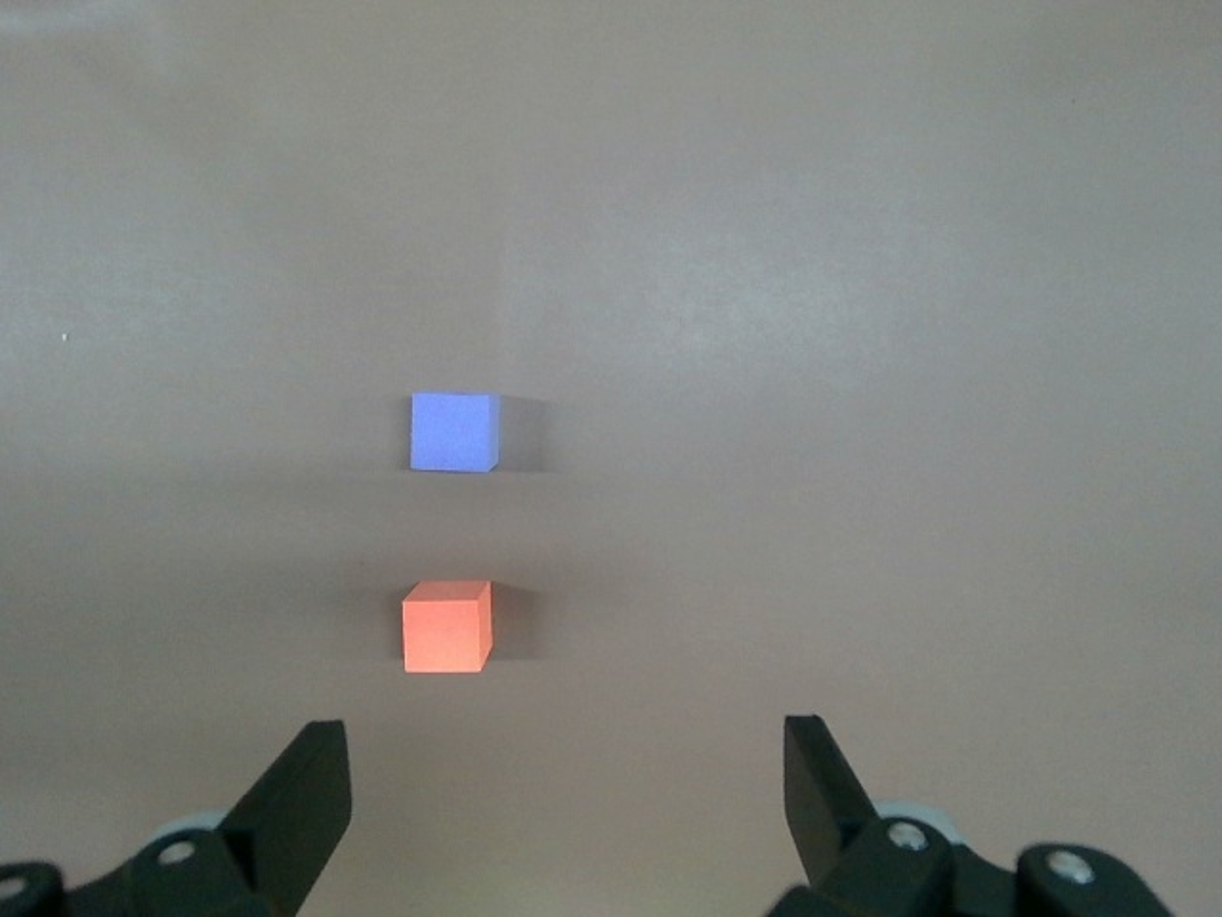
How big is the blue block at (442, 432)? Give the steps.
Actual size ≈ 6.6 cm
Opposite edges: (413, 431), (497, 434)
Apparent size = √((497 − 413)² + (434 − 431)²) = 84 px
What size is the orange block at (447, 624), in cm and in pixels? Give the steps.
Actual size ≈ 7.5 cm
Opposite edges: (447, 581), (447, 671)
Apparent size = 671 − 581 = 90 px
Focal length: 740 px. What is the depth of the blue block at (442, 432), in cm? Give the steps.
Distance from the camera = focal length × actual size ÷ apparent size = 740 × 6.6 ÷ 84 = 58.1 cm
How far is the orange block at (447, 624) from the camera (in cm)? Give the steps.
Distance from the camera = focal length × actual size ÷ apparent size = 740 × 7.5 ÷ 90 = 61.7 cm
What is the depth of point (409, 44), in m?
0.599
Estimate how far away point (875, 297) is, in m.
0.622
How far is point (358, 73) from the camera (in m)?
0.602
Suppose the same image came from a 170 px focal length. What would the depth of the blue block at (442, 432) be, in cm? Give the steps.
Distance from the camera = focal length × actual size ÷ apparent size = 170 × 6.6 ÷ 84 = 13.4 cm
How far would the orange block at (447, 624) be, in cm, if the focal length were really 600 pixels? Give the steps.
Distance from the camera = focal length × actual size ÷ apparent size = 600 × 7.5 ÷ 90 = 50.0 cm
